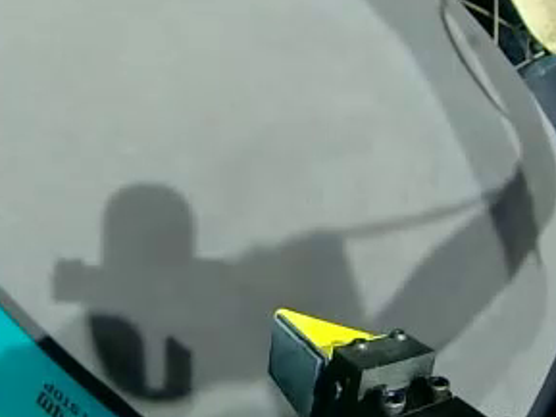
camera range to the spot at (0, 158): 0.26 meters
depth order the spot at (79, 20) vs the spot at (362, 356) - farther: the spot at (79, 20)
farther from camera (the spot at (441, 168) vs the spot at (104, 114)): the spot at (441, 168)
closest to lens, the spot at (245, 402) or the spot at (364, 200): the spot at (245, 402)
